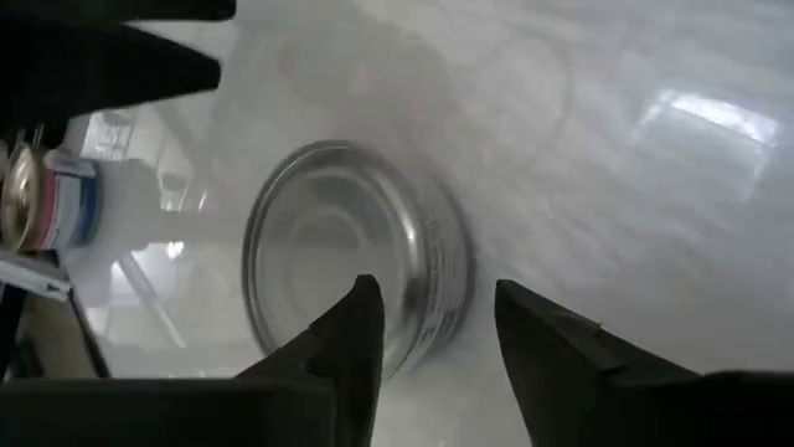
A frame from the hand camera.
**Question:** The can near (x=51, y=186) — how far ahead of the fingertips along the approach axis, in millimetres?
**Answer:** About 198 millimetres.

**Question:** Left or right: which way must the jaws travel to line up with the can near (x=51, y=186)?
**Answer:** Left, I think.

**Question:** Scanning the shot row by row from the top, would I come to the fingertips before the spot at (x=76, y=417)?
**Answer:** Yes.

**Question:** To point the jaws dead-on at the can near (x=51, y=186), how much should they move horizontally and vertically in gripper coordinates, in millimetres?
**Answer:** Move the gripper 281 millimetres left and 24 millimetres down.

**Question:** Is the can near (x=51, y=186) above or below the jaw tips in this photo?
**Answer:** In the photo, the can near (x=51, y=186) is above the jaw tips.

